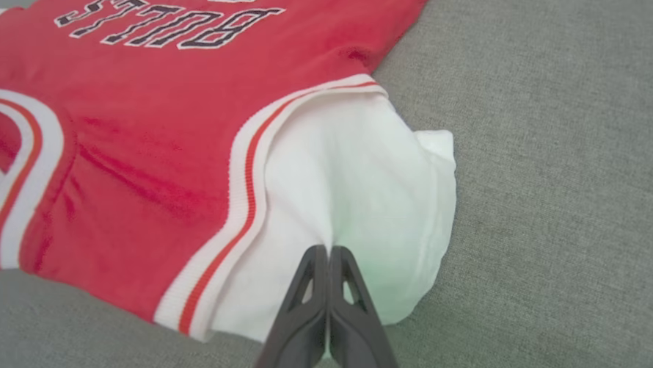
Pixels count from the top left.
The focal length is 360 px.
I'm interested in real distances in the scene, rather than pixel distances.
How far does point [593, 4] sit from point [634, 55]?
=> 5.0 cm
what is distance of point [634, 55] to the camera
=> 21.2 cm
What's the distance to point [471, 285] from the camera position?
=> 16.7 cm
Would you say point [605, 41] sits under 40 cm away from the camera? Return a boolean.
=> True
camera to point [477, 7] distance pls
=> 24.5 cm
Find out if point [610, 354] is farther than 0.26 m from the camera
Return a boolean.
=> False
